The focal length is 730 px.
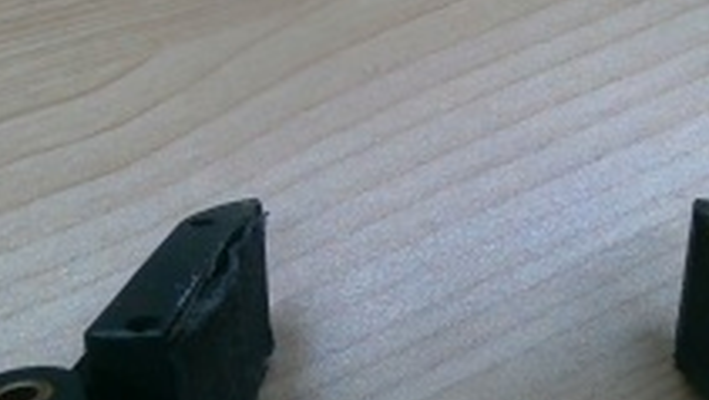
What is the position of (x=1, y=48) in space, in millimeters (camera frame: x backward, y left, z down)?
(-144, 67, -29)

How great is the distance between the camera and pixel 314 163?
125 millimetres

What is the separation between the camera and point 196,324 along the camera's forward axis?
0.231ft

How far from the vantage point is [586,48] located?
0.442 ft

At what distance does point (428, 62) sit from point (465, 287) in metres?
0.05

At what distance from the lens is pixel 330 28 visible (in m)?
0.14

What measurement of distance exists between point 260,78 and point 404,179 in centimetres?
3.4

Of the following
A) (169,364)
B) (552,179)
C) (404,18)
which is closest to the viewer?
(169,364)

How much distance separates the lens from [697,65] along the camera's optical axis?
131mm

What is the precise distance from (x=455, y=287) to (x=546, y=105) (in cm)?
3.9

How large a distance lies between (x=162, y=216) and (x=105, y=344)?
57mm

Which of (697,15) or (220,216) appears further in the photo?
(697,15)

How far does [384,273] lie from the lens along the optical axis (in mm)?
114

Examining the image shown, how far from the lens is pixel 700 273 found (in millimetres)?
84

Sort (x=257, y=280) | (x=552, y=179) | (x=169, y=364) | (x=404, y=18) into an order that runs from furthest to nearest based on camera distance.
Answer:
(x=404, y=18) > (x=552, y=179) > (x=257, y=280) > (x=169, y=364)

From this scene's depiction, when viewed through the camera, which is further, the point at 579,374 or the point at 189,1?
the point at 189,1

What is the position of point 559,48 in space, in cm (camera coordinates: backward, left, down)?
(-13.5, -3.9, -2.8)

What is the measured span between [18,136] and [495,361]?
91mm

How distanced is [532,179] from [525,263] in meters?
0.02

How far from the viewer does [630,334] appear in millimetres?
106

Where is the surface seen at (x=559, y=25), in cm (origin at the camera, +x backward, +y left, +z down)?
(-13.8, -3.9, -3.4)

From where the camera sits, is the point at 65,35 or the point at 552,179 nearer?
the point at 552,179

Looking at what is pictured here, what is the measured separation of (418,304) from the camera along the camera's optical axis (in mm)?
111
